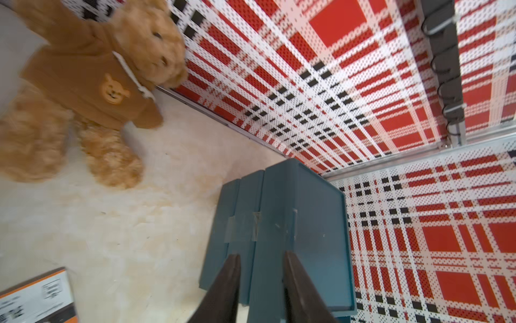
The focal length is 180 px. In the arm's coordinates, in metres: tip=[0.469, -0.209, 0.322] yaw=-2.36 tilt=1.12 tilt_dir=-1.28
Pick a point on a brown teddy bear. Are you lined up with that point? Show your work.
Brown teddy bear: at (90, 76)
Spot straight below the gripper: (127, 256)
Gap right in the image ≈ -0.118 m
Gap up in the image ≈ 0.205 m
Image right, in the arm's axes = (cos(yaw), sin(yaw)) = (cos(-2.36), sin(-2.36)) = (-0.710, -0.704)
Image up, in the arm's axes = (-sin(yaw), cos(yaw)) = (0.704, -0.710)
Move = gap right × image right + gap up × image up = -0.118 × (-0.710, -0.704) + 0.205 × (0.704, -0.710) = (0.228, -0.062) m
Target = tip + move = (0.469, -0.209) + (0.228, -0.062) = (0.697, -0.271) m
Length of the move = √(0.228² + (-0.062)²) = 0.236 m
Lined up (within 0.02 m)? 0.236 ≥ 0.02, so no
